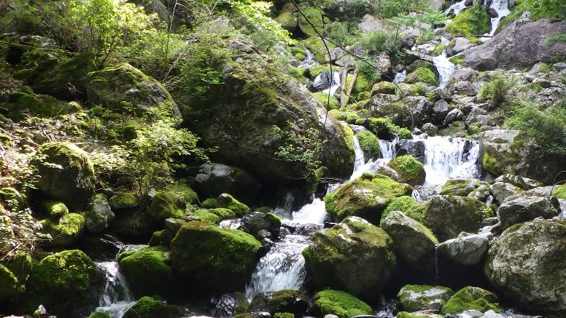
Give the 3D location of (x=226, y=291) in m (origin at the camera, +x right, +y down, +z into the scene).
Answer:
(-0.95, 2.38, 8.62)

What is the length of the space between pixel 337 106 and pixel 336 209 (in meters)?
6.79

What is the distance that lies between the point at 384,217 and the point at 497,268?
2.59 metres

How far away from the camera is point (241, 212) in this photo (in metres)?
11.0

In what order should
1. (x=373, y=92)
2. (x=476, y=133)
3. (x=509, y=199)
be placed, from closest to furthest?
(x=509, y=199) → (x=476, y=133) → (x=373, y=92)

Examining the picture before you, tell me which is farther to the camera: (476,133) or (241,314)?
(476,133)

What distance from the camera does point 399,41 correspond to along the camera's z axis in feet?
65.2

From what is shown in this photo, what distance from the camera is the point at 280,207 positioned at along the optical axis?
12.1 metres

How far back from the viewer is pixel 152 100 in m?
11.3

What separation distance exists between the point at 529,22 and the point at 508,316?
1516cm

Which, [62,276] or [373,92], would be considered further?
[373,92]

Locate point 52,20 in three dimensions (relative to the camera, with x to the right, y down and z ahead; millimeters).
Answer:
(-5303, -3255, 12520)

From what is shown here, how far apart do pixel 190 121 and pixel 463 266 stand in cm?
757

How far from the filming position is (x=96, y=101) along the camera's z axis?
436 inches

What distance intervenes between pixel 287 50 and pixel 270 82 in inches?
120

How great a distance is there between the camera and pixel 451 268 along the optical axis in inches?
340

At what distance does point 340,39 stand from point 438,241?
11.7m

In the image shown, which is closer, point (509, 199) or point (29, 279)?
point (29, 279)

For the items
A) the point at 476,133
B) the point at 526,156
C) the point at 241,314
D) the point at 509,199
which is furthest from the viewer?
the point at 476,133

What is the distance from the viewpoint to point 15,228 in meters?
7.81

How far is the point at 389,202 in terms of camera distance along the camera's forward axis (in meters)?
10.6

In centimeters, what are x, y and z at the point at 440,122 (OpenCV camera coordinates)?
(543, -126, 1565)

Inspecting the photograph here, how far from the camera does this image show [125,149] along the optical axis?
10.1m
